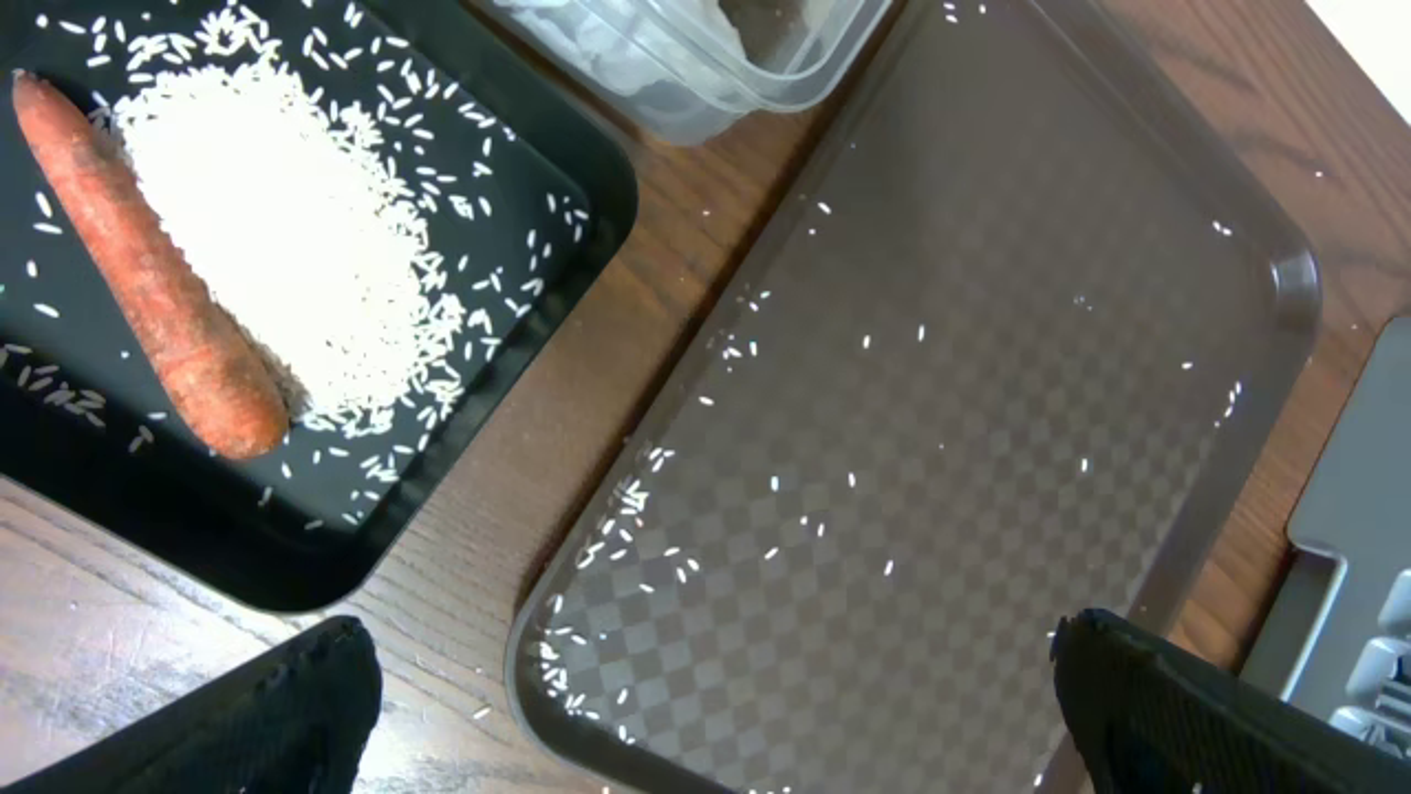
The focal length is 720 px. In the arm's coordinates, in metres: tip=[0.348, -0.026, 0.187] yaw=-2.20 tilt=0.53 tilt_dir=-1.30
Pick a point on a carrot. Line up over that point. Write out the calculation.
Carrot: pixel (208, 365)
Going straight down, the gripper lands at: (535, 460)
Error right in the picture: about -0.101 m
Error up in the picture: about 0.037 m
Picture right, in the arm's axes = (cos(yaw), sin(yaw)) = (cos(-2.20), sin(-2.20)) = (-0.589, -0.808)
Picture up, in the arm's axes = (-sin(yaw), cos(yaw)) = (0.808, -0.589)
Move = error right * picture right + error up * picture up = -0.101 * (-0.589, -0.808) + 0.037 * (0.808, -0.589) = (0.089, 0.060) m
Target = tip + move = (0.348, -0.026) + (0.089, 0.060) = (0.437, 0.034) m
Distance to move = sqrt(0.089^2 + 0.060^2) = 0.107 m
Lined up to begin with (within 0.02 m)? 0.107 >= 0.02, so no
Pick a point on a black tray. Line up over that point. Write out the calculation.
Black tray: pixel (1026, 217)
Going straight down, the gripper lands at: (535, 460)
Error right in the picture: about 0.231 m
Error up in the picture: about 0.110 m
Picture right, in the arm's axes = (cos(yaw), sin(yaw)) = (cos(-2.20), sin(-2.20)) = (-0.589, -0.808)
Picture up, in the arm's axes = (-sin(yaw), cos(yaw)) = (0.808, -0.589)
Move = error right * picture right + error up * picture up = 0.231 * (-0.589, -0.808) + 0.110 * (0.808, -0.589) = (-0.047, -0.251) m
Target = tip + move = (0.348, -0.026) + (-0.047, -0.251) = (0.301, -0.277) m
Distance to move = sqrt((-0.047)^2 + (-0.251)^2) = 0.255 m
Lined up to begin with (within 0.02 m)? 0.255 >= 0.02, so no
